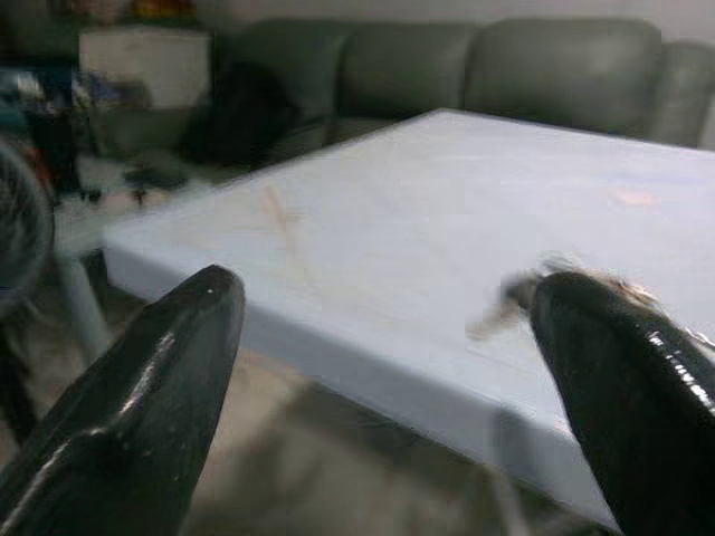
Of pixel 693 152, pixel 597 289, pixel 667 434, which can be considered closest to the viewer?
pixel 667 434

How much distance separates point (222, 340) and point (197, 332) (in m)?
0.014

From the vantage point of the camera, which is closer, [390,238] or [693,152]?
[390,238]

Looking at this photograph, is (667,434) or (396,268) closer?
(667,434)

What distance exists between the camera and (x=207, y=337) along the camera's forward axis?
7.9 cm

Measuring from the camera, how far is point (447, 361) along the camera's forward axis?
24.5 cm

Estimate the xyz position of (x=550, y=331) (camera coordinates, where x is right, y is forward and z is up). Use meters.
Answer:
(0.039, 0.094, -0.014)

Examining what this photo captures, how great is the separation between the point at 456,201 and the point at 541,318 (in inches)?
15.01

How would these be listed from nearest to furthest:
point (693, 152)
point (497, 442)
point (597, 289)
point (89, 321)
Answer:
point (597, 289), point (497, 442), point (693, 152), point (89, 321)

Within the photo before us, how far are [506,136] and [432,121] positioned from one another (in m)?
0.139

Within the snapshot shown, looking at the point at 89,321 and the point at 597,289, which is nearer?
the point at 597,289

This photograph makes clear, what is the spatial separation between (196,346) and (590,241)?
0.385m

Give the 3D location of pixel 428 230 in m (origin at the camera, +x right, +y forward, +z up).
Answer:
(0.059, 0.398, 0.028)

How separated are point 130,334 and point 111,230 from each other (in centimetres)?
36.4

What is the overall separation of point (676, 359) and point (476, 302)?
23.5 centimetres

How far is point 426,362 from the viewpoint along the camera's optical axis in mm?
247

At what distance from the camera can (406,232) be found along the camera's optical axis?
39.1cm

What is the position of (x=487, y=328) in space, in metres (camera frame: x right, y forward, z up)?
(0.076, 0.271, -0.039)

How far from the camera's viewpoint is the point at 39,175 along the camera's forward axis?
0.530m

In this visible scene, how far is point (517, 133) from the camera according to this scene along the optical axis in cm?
84.6

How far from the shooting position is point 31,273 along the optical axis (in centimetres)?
53.4

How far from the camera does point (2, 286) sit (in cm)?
52.5

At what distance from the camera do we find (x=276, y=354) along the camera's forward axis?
1.009 feet
